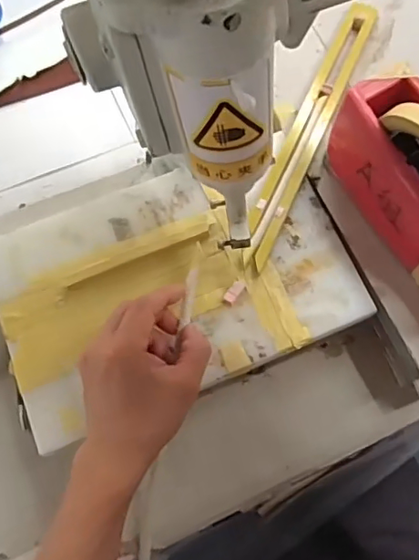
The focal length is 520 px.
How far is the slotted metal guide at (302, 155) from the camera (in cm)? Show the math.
Endpoints: (367, 4), (244, 266)
Actual size: about 27.8 cm
Size in the image = sqrt((367 - 244)^2 + (266 - 4)^2) = 289 px
Depth = focal length * actual size / size in the image = 520 * 27.8 / 289 = 50.0 cm
